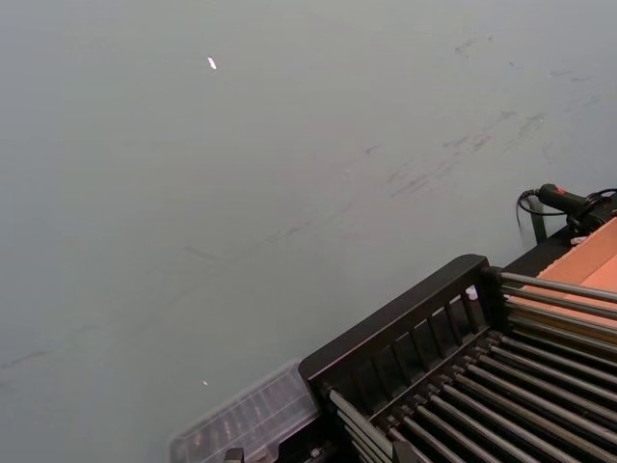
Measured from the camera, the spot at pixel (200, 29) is 0.352 m away.
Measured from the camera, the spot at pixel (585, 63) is 0.567 m away.
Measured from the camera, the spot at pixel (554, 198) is 0.535 m away.
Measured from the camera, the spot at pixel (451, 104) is 0.492 m away.
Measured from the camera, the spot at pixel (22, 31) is 0.316 m away.
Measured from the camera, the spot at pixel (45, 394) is 0.414 m away.
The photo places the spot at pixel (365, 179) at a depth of 0.474 m.
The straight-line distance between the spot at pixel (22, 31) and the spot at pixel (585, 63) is 0.703 m.
